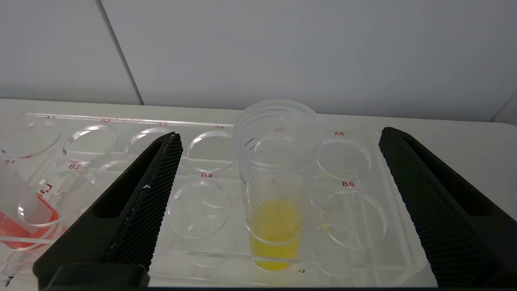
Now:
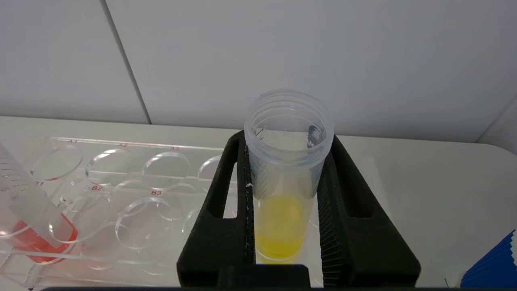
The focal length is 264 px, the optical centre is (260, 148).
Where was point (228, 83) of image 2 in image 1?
[223, 59]
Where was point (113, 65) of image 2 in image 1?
[99, 40]
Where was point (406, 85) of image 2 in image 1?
[417, 58]
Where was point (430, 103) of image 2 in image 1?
[442, 79]
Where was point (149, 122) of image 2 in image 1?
[141, 103]
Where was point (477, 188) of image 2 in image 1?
[493, 168]
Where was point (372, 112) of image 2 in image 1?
[378, 89]
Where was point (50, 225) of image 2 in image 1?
[19, 208]
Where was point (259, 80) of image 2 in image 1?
[257, 54]
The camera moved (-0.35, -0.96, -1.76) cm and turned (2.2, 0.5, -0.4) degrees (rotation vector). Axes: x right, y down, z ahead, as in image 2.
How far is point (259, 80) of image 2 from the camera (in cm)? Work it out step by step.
Match in image 1: (257, 54)
Lens distortion: small
With the camera's turn undone = (257, 54) rotated by (-2.2, -0.5, 0.4) degrees = (255, 65)
Disparity in y = 65 - 80 = -15 px
Pixels from centre = 65 - 148 = -83 px
Depth = (focal length * move down - pixels from centre * move ahead) / disparity = (264 * (-0.96) - (-83) * (-1.76)) / (-15) = (-253.44 - 146.08) / (-15) = -399.52 / (-15) = 26.6 cm
